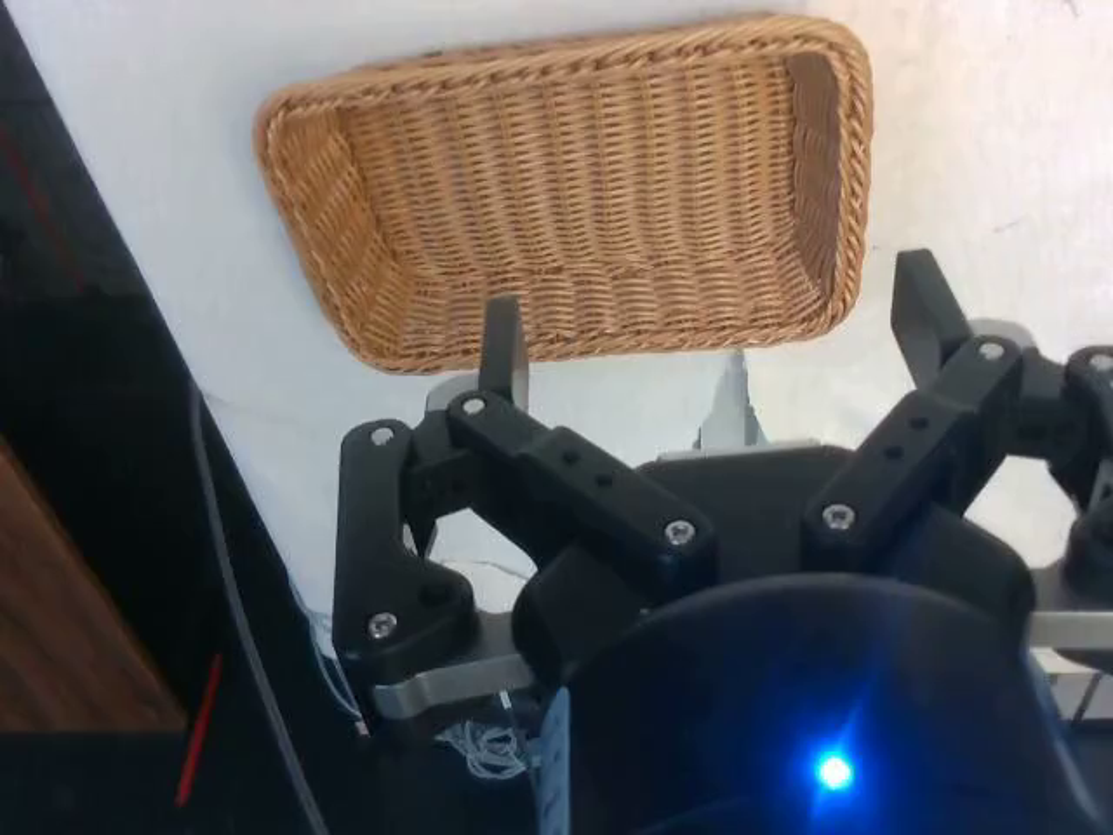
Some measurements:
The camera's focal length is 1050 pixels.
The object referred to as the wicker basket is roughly 0.294 m long.
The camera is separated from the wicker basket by 0.586 m.
